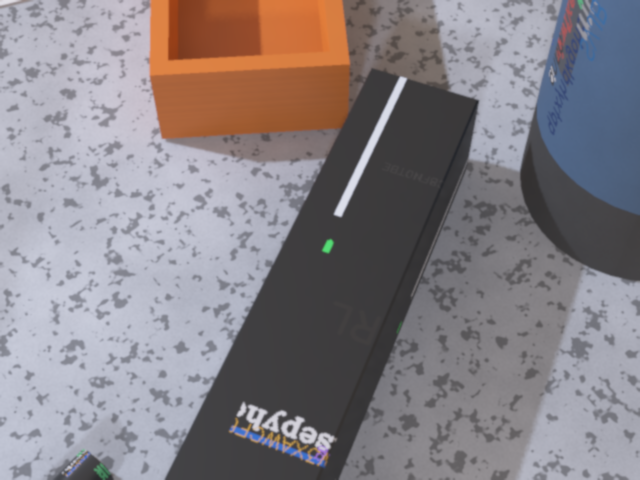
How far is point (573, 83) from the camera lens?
34.9cm

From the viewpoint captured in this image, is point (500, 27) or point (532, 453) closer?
point (532, 453)

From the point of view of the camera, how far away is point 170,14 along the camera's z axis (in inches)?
16.92

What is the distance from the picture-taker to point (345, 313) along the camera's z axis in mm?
342

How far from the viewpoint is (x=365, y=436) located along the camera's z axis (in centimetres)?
36.6

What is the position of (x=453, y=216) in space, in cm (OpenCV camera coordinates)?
(5.1, -0.9, 41.5)

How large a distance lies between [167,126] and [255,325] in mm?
120

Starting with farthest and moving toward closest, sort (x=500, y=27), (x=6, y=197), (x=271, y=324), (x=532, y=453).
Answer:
(x=500, y=27), (x=6, y=197), (x=532, y=453), (x=271, y=324)

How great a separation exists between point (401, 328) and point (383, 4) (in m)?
0.162

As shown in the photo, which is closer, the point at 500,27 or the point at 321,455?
the point at 321,455

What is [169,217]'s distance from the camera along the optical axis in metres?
0.415

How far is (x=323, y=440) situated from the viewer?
31.9cm

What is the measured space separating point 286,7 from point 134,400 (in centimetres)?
19.0

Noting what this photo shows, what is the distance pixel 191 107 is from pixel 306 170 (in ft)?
0.167

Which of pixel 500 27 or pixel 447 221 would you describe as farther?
pixel 500 27

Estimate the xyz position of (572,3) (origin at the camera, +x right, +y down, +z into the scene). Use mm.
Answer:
(78, -73, 337)

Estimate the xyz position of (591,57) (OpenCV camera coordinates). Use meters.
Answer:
(0.083, -0.056, 0.333)

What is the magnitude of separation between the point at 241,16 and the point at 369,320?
182 millimetres

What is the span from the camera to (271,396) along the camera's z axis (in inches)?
12.86

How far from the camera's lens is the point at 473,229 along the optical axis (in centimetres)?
41.2

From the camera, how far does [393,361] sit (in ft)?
1.251

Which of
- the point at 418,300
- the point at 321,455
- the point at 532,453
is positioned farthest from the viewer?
the point at 418,300

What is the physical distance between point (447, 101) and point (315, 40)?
9.1 centimetres
